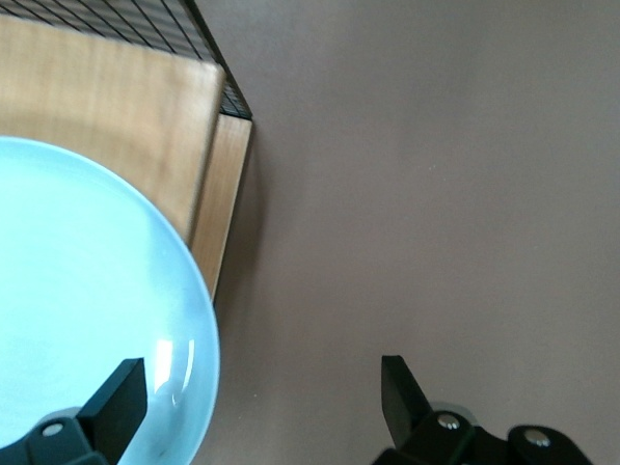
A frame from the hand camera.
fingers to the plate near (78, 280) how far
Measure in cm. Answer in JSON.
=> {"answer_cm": 9.2}
